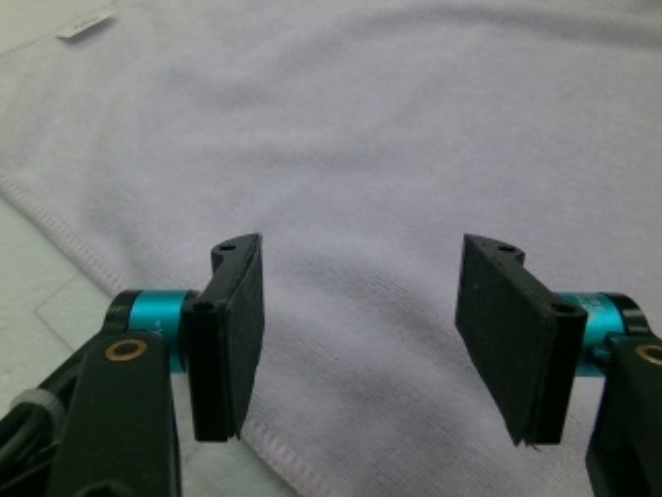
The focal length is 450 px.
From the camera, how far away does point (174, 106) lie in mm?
196

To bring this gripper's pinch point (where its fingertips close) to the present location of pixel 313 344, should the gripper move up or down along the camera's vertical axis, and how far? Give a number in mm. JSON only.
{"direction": "down", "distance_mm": 22}

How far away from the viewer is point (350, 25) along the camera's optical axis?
9.03 inches

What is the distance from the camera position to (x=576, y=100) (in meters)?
0.20

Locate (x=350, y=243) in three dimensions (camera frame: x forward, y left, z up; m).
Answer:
(0.158, -0.007, 0.002)

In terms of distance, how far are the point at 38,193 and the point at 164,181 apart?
0.05 meters

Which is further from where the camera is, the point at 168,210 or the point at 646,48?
the point at 646,48

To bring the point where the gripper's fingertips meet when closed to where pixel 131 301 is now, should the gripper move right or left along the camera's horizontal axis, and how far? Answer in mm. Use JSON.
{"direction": "left", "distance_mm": 42}

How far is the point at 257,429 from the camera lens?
0.403 feet

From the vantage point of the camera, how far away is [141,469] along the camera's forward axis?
0.151ft

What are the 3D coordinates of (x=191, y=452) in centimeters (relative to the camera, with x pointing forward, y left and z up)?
(11.9, 3.8, -5.5)

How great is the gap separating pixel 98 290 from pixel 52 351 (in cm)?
2.2

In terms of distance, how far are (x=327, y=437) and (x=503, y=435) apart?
0.158 ft

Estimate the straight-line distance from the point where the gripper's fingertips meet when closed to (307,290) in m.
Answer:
0.04

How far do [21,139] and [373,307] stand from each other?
162 mm

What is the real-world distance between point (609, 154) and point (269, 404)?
0.17 m

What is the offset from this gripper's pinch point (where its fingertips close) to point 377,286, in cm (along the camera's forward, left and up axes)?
(3.5, -0.9, -0.5)

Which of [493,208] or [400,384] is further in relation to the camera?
[493,208]

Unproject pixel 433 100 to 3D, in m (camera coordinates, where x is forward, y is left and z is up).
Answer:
(0.201, -0.045, 0.066)

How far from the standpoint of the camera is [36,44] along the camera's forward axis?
22.2cm

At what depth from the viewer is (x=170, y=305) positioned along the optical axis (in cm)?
7.7

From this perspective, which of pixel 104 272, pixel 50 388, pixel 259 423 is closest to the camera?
pixel 50 388

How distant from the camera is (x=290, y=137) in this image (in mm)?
186

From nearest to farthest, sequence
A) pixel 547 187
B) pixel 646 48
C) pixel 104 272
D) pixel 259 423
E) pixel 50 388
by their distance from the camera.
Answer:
1. pixel 50 388
2. pixel 259 423
3. pixel 104 272
4. pixel 547 187
5. pixel 646 48

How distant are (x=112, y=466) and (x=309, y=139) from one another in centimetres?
15.6

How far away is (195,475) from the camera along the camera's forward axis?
11.6 centimetres
